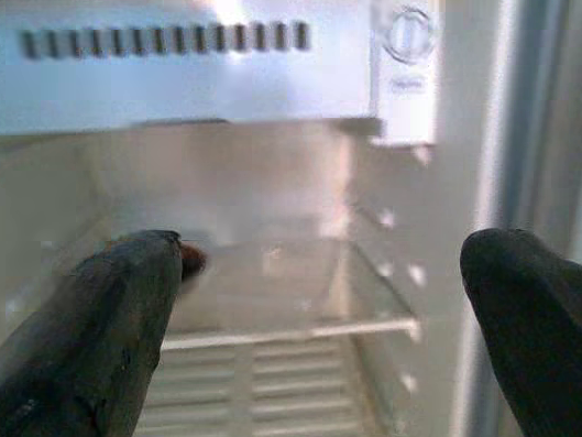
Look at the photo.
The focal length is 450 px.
Find the real distance, not the image one, between pixel (314, 366) and pixel (461, 176). (Unit: centimetres)
Answer:
36.7 centimeters
Of pixel (544, 208) and pixel (250, 379), which lies nearer to the camera?
Answer:
Pixel (544, 208)
Which lies at the greater depth: pixel (296, 168) or pixel (187, 46)?
Answer:
Pixel (296, 168)
Say the depth of pixel (461, 176). (Unit: centimetres)
Answer:
28.1 centimeters
Tell me the distance between the camera and pixel (293, 349). (Unit: centimetres)
Answer:
59.5 centimeters
